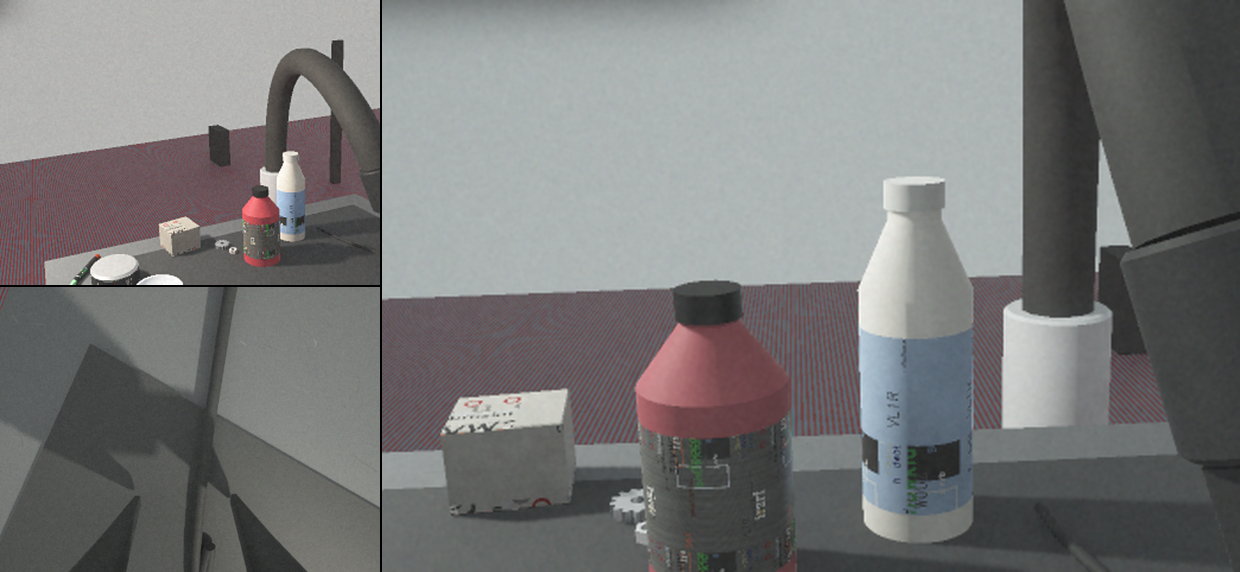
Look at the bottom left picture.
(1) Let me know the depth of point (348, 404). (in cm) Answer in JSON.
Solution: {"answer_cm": 9.8}
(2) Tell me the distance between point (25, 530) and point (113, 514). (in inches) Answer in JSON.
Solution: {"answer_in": 2.2}
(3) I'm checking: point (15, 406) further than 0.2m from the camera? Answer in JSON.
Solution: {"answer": false}
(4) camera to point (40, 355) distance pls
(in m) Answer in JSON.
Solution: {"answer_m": 0.100}
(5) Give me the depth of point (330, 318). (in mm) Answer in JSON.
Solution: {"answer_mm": 93}
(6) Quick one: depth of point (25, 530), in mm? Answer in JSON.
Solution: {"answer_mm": 114}
